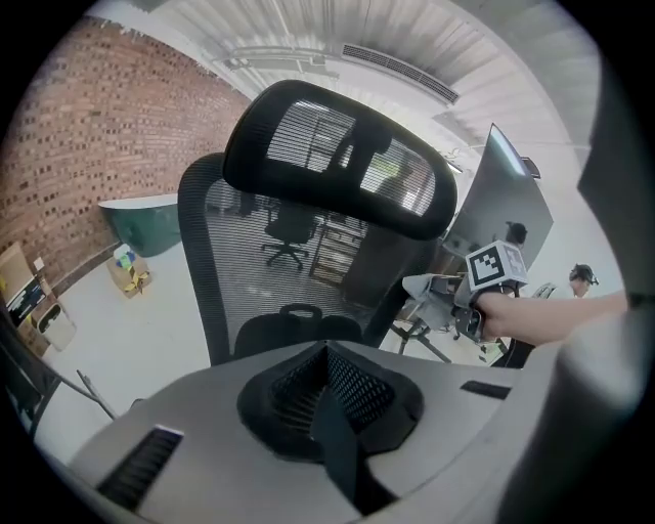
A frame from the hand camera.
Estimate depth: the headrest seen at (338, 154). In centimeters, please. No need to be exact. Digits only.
18
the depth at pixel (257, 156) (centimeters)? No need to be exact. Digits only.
15
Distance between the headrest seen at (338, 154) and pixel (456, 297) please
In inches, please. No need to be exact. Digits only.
12
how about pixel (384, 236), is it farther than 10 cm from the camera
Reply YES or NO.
YES.
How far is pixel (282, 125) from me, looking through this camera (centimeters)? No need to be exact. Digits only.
14
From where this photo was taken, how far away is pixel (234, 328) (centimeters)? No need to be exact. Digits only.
27
